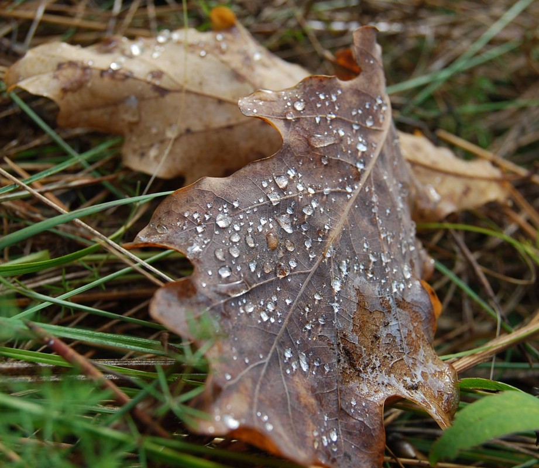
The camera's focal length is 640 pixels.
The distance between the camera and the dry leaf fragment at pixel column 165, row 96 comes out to 5.9 in.
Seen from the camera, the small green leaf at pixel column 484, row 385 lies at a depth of 5.0 in.
